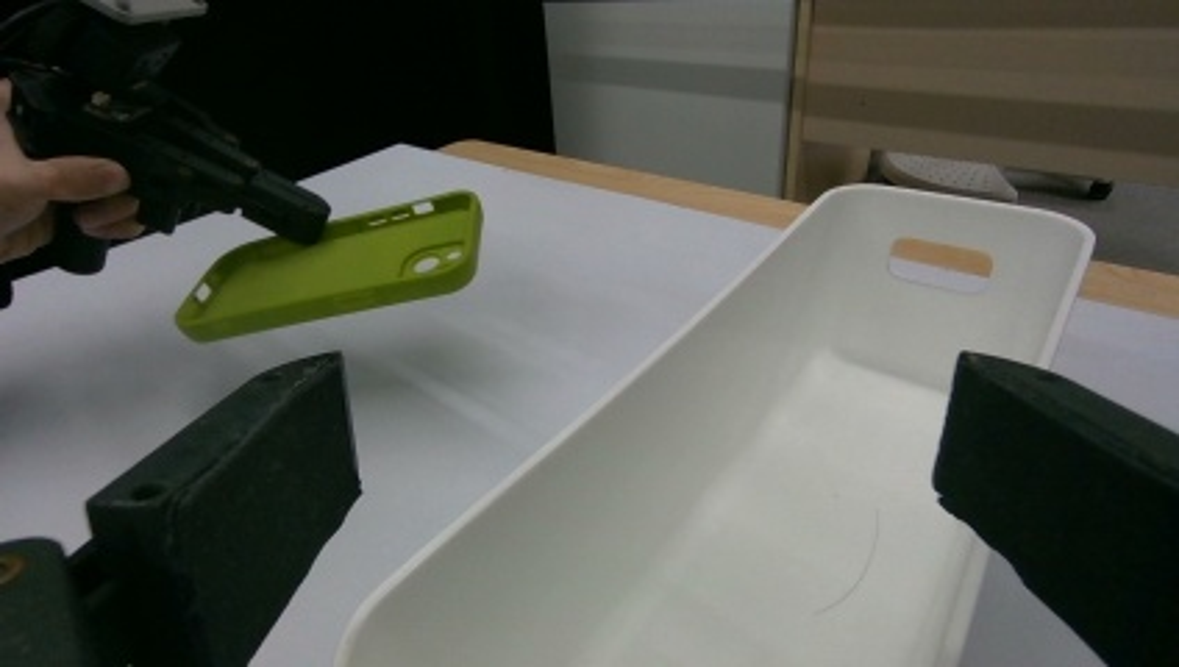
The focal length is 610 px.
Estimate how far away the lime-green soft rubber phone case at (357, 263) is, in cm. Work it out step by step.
True size: about 15.4 cm
Edges: (181, 306), (478, 235)
Apparent size = sqrt((478 - 181)^2 + (306 - 235)^2) = 305 px
Depth = focal length * true size / apparent size = 610 * 15.4 / 305 = 30.8 cm
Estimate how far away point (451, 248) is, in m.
0.299
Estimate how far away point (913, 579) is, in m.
0.214
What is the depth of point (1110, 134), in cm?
110.4
